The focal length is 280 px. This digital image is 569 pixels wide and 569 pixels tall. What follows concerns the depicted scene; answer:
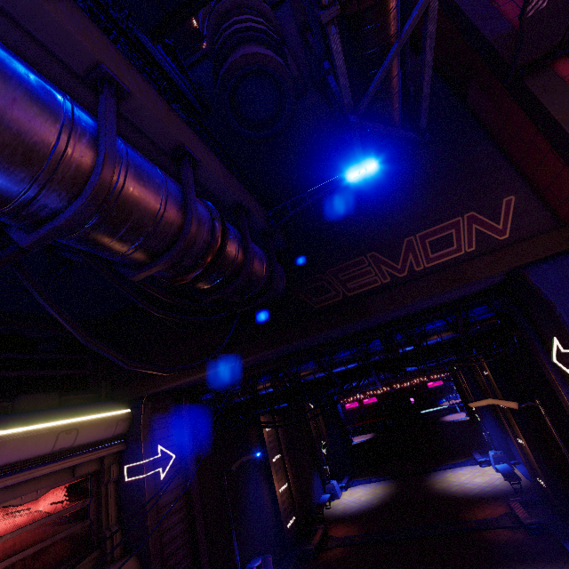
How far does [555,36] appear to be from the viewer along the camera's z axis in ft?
17.4

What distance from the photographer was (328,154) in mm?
10070

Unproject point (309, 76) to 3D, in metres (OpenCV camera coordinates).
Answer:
(1.05, -8.63, 11.78)

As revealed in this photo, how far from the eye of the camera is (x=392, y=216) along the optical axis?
838 centimetres

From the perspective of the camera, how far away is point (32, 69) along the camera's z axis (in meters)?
3.04

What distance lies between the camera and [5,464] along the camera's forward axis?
717 centimetres

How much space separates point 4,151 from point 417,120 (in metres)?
9.78

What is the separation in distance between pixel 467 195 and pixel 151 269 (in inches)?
317

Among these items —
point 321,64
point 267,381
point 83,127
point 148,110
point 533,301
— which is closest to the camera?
point 83,127

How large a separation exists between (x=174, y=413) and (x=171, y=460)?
5.47 feet

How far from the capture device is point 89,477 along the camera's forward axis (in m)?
9.48

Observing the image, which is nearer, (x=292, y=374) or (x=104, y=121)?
(x=104, y=121)

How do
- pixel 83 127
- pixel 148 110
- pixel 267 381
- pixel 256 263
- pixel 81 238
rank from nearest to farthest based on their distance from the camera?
pixel 83 127, pixel 81 238, pixel 148 110, pixel 256 263, pixel 267 381

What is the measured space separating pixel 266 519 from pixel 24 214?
17.8 m

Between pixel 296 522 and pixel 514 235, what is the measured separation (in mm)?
19247

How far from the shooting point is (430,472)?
21172 mm

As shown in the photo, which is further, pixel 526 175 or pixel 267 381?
pixel 267 381

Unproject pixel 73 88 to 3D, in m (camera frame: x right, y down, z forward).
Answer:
(-2.84, -2.64, 3.83)

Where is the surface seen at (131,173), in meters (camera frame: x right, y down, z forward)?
(-2.07, -1.50, 3.85)

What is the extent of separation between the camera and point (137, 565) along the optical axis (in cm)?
872

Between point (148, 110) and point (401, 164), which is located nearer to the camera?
point (148, 110)

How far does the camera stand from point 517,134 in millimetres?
6895

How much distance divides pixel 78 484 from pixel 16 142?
35.6 ft
